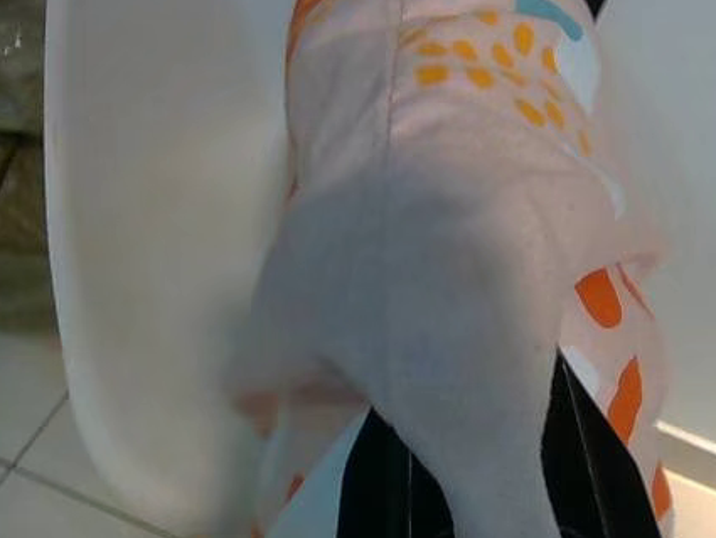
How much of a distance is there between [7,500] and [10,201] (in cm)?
38.6

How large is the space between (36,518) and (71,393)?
51.0 cm

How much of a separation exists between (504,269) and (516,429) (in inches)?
0.71

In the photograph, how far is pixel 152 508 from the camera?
0.469m

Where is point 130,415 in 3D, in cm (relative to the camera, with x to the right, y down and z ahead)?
(-15.5, 10.0, 48.8)

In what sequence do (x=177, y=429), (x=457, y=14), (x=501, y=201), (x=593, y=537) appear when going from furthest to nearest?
(x=177, y=429) → (x=457, y=14) → (x=501, y=201) → (x=593, y=537)

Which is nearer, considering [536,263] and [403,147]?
[536,263]

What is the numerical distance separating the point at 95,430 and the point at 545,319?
0.452m

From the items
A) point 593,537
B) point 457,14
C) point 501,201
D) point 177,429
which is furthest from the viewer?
point 177,429

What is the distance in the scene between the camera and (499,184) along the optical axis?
9.3 cm

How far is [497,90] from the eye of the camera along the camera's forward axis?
13.7 centimetres

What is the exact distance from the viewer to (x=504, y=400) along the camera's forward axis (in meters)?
0.069

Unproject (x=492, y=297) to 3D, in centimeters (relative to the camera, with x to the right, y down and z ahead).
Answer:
(1.5, 0.3, 7.4)

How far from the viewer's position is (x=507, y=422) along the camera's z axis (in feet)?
0.224

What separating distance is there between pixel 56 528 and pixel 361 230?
92.1 centimetres

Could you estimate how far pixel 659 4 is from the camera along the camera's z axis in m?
0.516

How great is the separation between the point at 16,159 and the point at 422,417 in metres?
0.763

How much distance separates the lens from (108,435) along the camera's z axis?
47.3cm

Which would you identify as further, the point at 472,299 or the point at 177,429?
the point at 177,429

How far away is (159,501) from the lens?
1.549 ft

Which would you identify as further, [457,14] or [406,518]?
[457,14]

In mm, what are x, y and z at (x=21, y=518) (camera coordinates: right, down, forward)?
(-408, 302, 884)

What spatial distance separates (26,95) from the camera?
672mm
